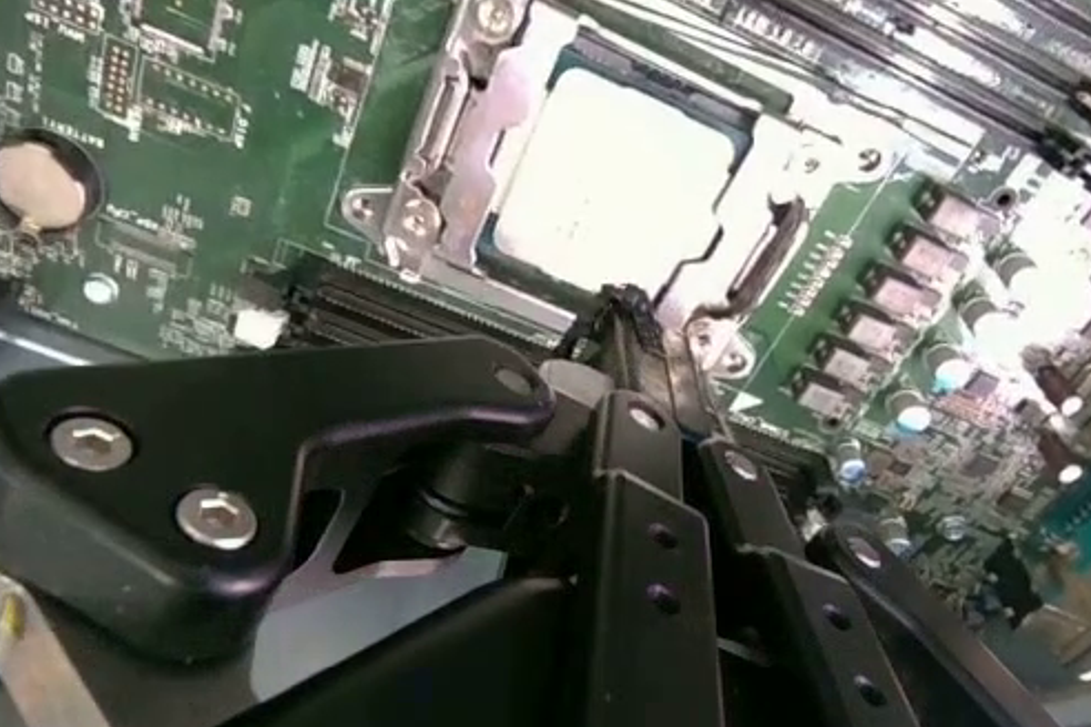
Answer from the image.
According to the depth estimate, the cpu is 7 inches from the camera.
